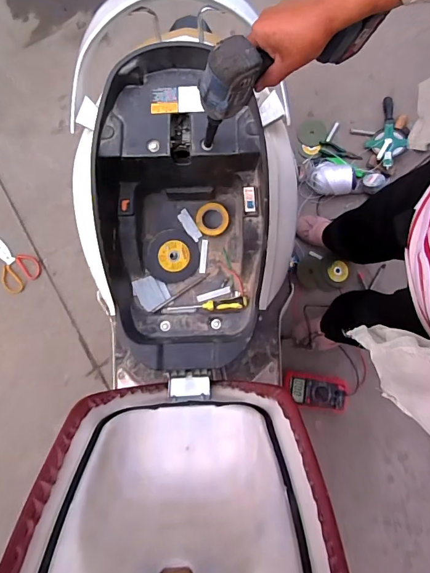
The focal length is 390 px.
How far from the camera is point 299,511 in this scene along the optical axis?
21.82 inches

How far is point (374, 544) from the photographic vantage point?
1241 millimetres

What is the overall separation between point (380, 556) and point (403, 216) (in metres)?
1.151

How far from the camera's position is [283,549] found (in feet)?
1.725

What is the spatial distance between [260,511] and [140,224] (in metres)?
0.518

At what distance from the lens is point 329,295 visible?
127.2cm

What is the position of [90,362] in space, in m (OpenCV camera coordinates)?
(-0.379, 0.208, 1.309)

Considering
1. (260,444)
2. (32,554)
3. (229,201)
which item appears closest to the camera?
(32,554)

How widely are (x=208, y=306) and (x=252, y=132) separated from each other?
360 millimetres

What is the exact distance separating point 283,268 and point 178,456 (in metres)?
0.367

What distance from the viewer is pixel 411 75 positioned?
3.941 ft

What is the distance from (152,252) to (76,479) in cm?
39.1

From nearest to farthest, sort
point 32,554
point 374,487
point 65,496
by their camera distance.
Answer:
1. point 32,554
2. point 65,496
3. point 374,487

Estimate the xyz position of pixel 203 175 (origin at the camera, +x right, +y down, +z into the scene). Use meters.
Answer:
(-0.021, -0.215, 0.715)

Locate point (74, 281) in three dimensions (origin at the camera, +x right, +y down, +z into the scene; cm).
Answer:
(-44.9, -3.6, 131.3)

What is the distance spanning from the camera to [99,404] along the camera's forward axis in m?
0.692

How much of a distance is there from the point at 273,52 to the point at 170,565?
59.6 cm

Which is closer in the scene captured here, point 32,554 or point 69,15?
point 32,554

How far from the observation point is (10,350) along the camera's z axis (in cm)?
135.0

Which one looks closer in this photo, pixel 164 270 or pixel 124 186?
pixel 124 186

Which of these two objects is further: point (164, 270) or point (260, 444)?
point (164, 270)

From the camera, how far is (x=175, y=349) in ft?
2.446

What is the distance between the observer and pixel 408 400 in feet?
1.140
